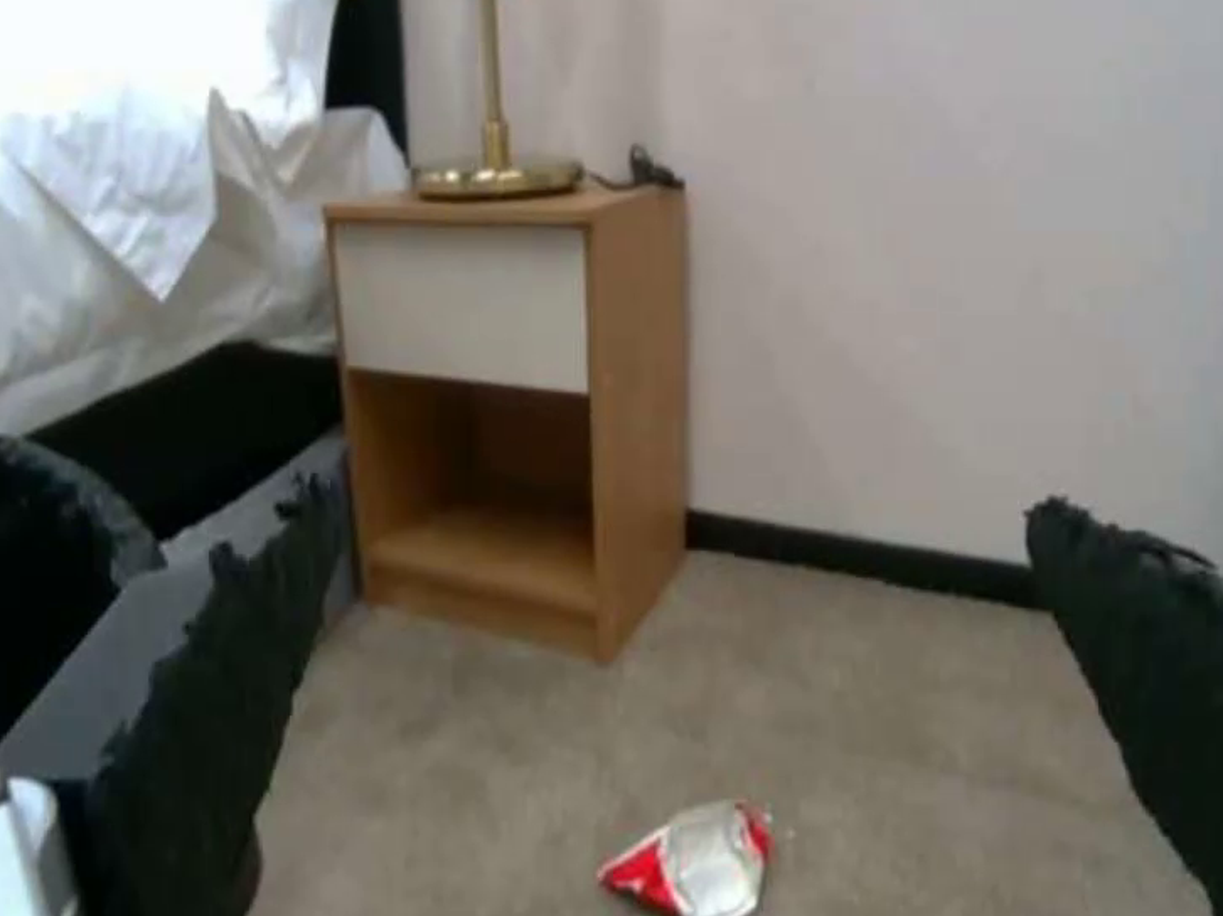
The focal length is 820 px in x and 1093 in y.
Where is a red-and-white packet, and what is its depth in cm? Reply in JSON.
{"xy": [693, 866], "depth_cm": 75.3}
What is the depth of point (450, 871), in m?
0.794
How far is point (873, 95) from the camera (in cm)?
108.3
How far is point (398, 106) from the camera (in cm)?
135.4
